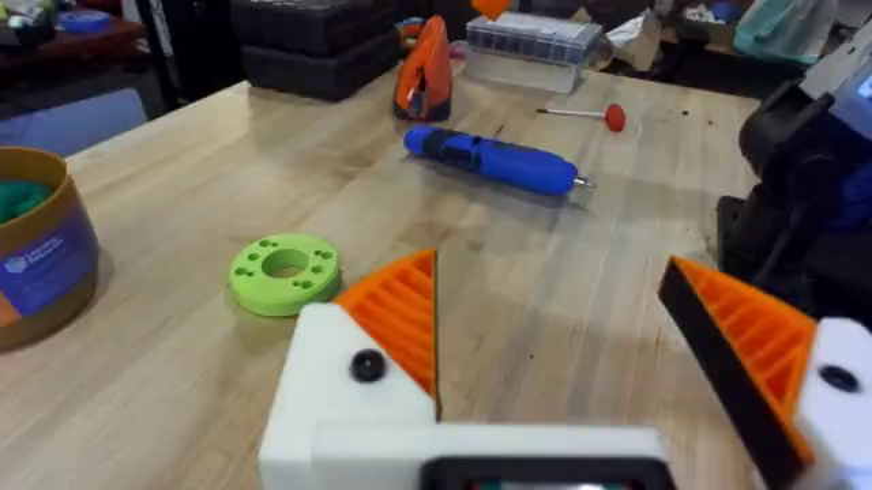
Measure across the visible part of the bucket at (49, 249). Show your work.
Real size ≈ 13.7 cm
Edge pixels: (49, 154), (49, 334)
Apparent size = 334 − 154 = 180 px
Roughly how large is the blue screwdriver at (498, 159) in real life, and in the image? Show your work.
Real size ≈ 22.3 cm
Edge pixels: (407, 133), (591, 186)
Apparent size = √((591 − 407)² + (186 − 133)²) = 191 px
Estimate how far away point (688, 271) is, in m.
0.177
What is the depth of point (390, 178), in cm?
56.7
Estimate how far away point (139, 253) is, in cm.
44.1
